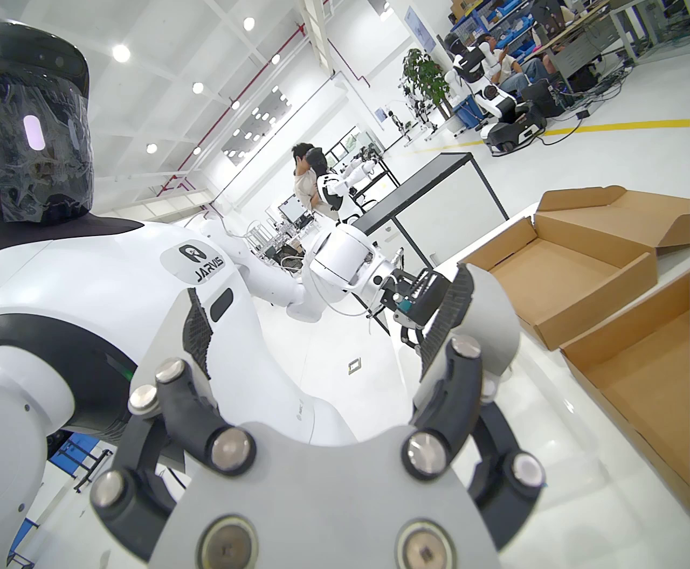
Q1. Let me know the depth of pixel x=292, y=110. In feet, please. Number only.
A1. 17.9

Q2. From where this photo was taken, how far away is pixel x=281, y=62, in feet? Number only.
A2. 16.8

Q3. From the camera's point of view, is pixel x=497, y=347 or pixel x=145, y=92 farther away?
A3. pixel x=145, y=92

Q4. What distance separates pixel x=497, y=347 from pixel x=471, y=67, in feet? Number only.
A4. 13.4

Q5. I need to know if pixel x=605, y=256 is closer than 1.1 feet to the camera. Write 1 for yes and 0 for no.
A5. 0

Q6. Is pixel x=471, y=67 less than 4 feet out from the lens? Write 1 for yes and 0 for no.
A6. 0

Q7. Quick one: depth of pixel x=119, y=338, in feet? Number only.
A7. 0.8

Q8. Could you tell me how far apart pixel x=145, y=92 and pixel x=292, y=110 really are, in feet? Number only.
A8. 8.9

